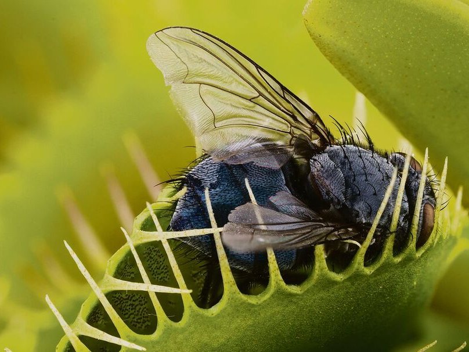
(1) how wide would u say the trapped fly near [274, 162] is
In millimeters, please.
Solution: About 8 mm.
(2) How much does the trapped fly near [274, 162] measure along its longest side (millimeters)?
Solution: About 14 mm.
